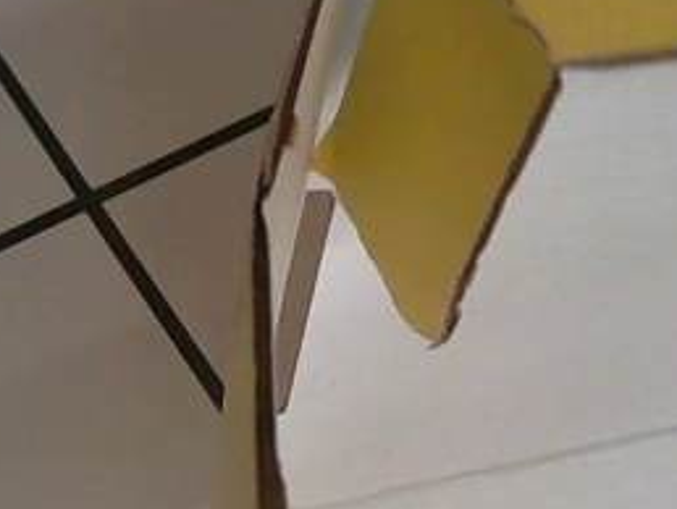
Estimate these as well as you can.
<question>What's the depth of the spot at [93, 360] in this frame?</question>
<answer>Approx. 8.1 in</answer>
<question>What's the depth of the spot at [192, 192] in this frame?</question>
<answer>Approx. 9.0 in</answer>
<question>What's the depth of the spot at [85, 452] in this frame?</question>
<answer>Approx. 7.7 in</answer>
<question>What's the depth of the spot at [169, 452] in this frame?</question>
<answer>Approx. 7.8 in</answer>
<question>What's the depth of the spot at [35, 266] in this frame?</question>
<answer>Approx. 8.4 in</answer>
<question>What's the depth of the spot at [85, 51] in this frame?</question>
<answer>Approx. 9.6 in</answer>
